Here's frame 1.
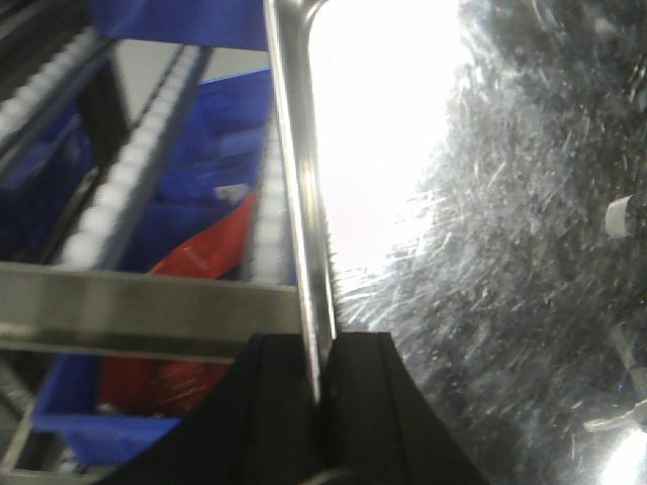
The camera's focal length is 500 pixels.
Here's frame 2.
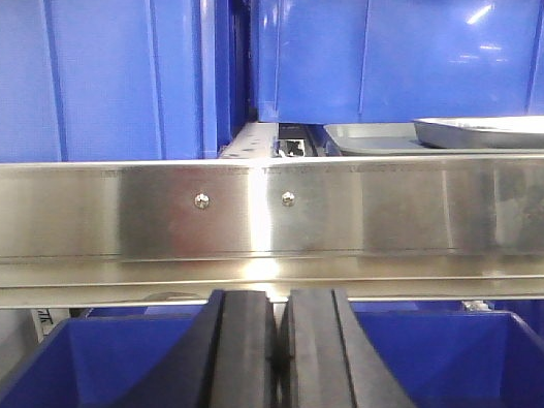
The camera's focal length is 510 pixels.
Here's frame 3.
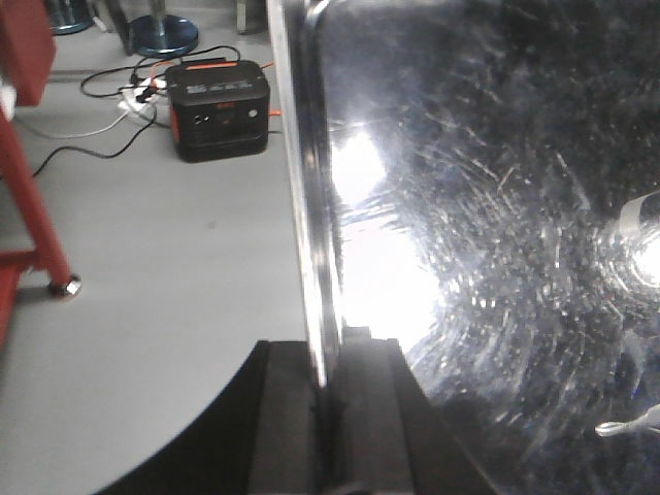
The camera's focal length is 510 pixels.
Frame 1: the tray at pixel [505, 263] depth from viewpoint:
212 mm
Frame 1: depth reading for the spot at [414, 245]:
206 mm
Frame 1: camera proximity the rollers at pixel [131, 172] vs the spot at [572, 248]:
the spot at [572, 248]
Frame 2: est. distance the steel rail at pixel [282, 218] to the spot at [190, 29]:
139 mm
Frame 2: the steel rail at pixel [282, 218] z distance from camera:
342 mm
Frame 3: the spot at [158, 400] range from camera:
1222 mm
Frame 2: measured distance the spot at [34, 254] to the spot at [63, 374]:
597 mm
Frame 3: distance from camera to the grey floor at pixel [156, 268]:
1496 mm
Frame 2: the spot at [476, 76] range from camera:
581 mm
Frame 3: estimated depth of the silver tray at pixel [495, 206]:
183 mm
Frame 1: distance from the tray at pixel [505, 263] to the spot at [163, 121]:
494 mm
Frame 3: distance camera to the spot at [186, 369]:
1274 mm
